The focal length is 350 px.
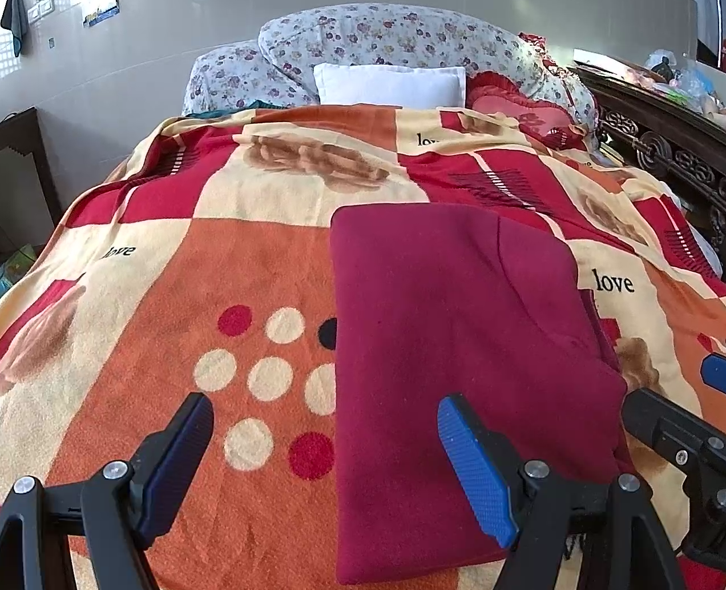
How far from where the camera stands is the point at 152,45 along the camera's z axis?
0.912 meters

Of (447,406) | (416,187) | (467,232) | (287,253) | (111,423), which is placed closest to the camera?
(447,406)

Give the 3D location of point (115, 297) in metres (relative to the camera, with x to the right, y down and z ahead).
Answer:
(-0.219, 0.002, 0.255)

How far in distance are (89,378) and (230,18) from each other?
131.2 cm

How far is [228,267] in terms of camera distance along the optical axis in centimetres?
30.8

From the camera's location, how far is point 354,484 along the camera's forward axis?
0.148m

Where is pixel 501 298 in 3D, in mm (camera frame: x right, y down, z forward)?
(88, 2, 211)

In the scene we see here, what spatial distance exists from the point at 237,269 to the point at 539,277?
0.252 metres

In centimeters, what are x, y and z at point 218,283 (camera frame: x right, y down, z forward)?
(-12.8, -1.1, 29.3)

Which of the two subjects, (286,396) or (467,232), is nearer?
(286,396)

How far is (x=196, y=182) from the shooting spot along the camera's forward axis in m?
0.369

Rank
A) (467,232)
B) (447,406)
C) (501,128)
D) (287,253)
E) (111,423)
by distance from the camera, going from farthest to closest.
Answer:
1. (501,128)
2. (287,253)
3. (467,232)
4. (111,423)
5. (447,406)

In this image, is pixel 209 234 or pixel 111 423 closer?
pixel 111 423

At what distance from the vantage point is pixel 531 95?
2.942ft

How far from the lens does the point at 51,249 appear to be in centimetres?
34.4

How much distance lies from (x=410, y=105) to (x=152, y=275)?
743 mm

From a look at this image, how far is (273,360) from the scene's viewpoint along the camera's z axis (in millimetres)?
246

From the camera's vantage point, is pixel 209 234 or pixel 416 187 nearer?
pixel 209 234

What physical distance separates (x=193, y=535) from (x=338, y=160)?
0.428m

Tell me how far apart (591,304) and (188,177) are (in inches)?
17.20

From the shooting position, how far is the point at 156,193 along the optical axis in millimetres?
369

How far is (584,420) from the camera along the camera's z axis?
140mm

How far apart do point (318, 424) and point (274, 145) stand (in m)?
0.382
